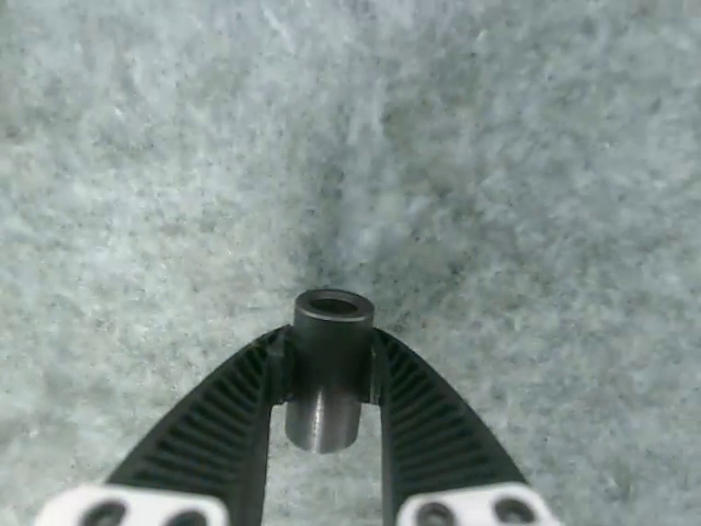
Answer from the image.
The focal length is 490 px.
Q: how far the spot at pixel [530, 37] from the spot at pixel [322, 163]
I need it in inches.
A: They're about 2.3 in apart.
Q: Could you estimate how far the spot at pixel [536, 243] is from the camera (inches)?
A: Somewhere near 5.1 in.
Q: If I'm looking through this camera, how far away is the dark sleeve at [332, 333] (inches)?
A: It's roughly 4.3 in from the lens.
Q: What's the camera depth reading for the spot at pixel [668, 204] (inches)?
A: About 4.9 in.
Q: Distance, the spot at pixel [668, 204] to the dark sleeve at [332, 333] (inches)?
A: About 3.6 in apart.
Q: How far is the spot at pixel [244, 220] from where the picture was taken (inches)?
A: Estimated at 5.3 in.
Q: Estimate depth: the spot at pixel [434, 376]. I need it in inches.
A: About 4.2 in from the camera.
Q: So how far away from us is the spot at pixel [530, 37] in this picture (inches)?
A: Depth: 4.7 in.
